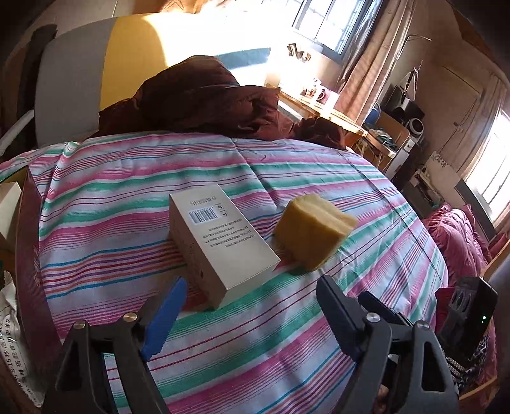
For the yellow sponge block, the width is 7 cm.
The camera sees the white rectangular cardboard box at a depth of 14 cm.
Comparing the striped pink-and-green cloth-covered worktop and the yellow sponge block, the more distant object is the yellow sponge block.
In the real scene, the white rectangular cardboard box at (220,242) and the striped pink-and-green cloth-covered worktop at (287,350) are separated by 11 cm, point to point.
